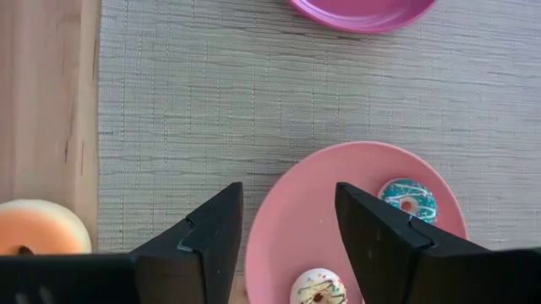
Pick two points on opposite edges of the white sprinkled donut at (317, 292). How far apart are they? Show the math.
Actual span ≈ 4.3 cm
Edge pixels: (292, 285), (344, 285)
Apparent span = 344 - 292 = 52 px
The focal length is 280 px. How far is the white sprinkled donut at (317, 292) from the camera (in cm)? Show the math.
Distance from the camera = focal length * actual span / apparent span = 280 * 4.3 / 52 = 23.2 cm
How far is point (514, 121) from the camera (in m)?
0.284
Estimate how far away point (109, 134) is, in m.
0.227
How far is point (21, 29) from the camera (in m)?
0.219
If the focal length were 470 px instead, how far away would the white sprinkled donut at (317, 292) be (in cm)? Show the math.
Distance from the camera = focal length * actual span / apparent span = 470 * 4.3 / 52 = 38.9 cm
